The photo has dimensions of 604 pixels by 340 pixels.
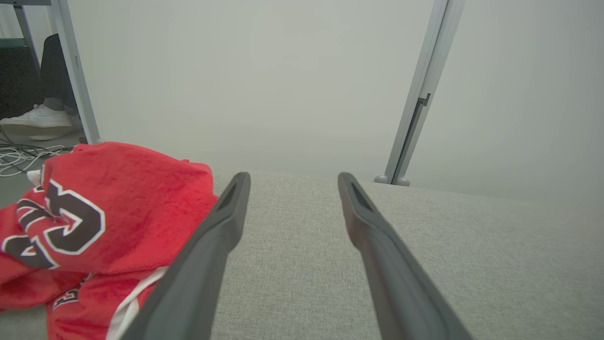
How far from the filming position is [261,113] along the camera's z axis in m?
0.67

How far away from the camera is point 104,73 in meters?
0.66

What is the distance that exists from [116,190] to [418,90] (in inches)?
25.95

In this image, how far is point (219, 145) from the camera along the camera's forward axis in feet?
2.39

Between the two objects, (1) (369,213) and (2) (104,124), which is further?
(2) (104,124)

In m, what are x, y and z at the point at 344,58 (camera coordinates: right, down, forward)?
(0.108, -0.269, 0.584)

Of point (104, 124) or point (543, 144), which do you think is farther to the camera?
point (104, 124)

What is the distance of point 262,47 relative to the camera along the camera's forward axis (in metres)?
0.59

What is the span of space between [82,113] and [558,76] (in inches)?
54.43

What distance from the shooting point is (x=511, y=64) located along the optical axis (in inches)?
21.61

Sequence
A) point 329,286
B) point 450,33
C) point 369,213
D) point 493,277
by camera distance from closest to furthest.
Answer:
point 369,213 < point 329,286 < point 493,277 < point 450,33

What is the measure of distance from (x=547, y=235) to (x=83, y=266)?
557 millimetres

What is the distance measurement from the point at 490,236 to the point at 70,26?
1.08 meters

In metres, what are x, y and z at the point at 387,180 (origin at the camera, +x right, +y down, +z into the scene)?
(0.265, 0.051, 0.717)

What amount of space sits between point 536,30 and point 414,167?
1.424 ft

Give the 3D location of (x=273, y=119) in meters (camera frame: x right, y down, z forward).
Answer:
(-0.084, -0.131, 0.672)

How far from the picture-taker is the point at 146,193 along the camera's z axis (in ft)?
0.69

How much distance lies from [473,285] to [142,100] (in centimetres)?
86.5

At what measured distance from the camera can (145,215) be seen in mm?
205

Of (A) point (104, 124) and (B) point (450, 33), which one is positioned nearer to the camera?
(B) point (450, 33)

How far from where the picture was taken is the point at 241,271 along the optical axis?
232 mm

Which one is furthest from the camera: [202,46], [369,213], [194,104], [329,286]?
[194,104]

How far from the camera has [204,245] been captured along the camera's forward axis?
6.9 cm
